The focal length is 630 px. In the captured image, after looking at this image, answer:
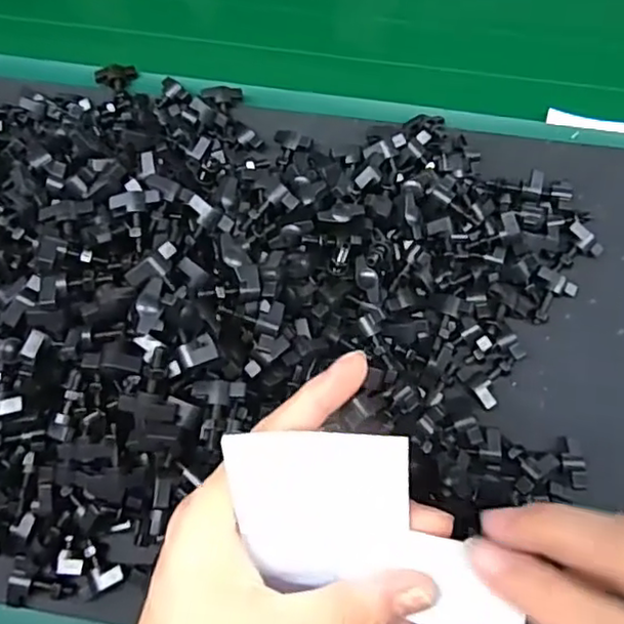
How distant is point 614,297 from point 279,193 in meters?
0.204

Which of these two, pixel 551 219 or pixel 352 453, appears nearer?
pixel 352 453

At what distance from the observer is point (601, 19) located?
46.2 centimetres

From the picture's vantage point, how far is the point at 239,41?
534 mm

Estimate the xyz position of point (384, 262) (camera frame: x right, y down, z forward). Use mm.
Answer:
(41, -30, 352)

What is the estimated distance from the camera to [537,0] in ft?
1.564

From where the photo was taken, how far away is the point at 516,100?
52.0 cm

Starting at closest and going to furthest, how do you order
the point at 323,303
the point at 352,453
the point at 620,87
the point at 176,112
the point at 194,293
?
1. the point at 352,453
2. the point at 194,293
3. the point at 323,303
4. the point at 176,112
5. the point at 620,87

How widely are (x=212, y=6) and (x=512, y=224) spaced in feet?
1.086

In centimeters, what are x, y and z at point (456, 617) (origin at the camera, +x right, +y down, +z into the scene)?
(4.9, 10.1, 22.9)

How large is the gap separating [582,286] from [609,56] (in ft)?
0.739

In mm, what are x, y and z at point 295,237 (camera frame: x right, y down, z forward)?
(-8, -42, 336)

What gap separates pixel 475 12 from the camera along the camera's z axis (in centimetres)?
49.6

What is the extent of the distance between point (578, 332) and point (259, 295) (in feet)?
0.609

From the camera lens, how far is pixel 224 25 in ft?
1.710

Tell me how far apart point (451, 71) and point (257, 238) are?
30.0cm

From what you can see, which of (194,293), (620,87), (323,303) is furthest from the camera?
(620,87)

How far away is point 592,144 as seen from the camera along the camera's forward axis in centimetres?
38.9

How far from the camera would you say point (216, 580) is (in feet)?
0.730

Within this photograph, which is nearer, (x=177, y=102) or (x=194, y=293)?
(x=194, y=293)

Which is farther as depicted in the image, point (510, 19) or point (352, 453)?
point (510, 19)

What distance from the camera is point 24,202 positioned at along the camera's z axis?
332 mm

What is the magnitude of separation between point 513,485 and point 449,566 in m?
0.120
